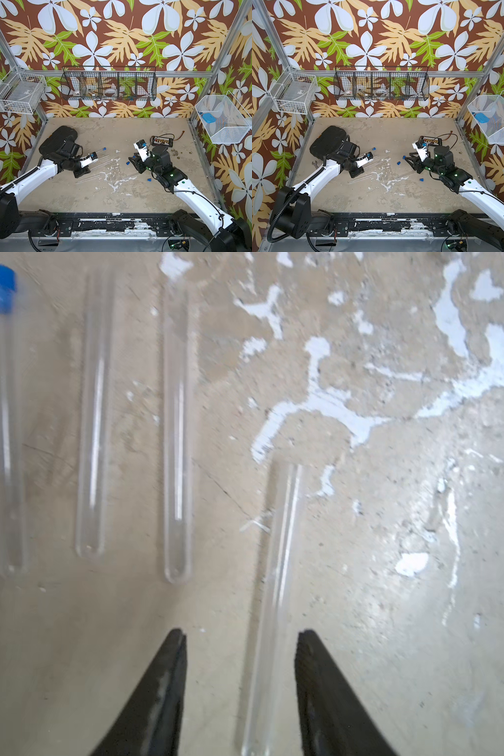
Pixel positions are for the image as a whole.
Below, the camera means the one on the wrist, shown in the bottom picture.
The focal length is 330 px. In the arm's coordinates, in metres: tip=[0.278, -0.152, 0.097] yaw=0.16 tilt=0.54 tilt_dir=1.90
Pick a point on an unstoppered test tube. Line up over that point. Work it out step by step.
Unstoppered test tube: at (274, 580)
Spot straight below the gripper: (257, 571)
Offset right in the image ≈ 0.009 m
Offset up in the image ≈ -0.005 m
Image right, in the arm's axes = (cos(yaw), sin(yaw)) = (cos(0.16), sin(0.16)) = (0.987, 0.159)
Image up, in the arm's axes = (-sin(yaw), cos(yaw)) = (-0.159, 0.987)
Move = offset right * image right + offset up * image up = 0.009 * (0.987, 0.159) + (-0.005) * (-0.159, 0.987) = (0.010, -0.004) m
Target = tip + move = (0.278, -0.152) + (0.010, -0.004) = (0.288, -0.156) m
Distance to move = sqrt(0.010^2 + (-0.004)^2) = 0.011 m
Lined up to begin with (within 0.02 m)? 0.011 < 0.02, so yes
